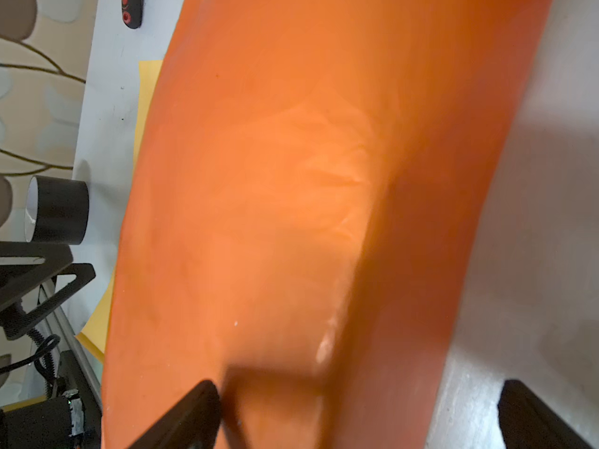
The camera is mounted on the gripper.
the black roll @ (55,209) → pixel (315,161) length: 51.2 cm
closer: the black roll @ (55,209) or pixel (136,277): pixel (136,277)
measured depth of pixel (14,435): 39.6 cm
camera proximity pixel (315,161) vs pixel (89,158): pixel (315,161)
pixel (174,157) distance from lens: 12.6 cm
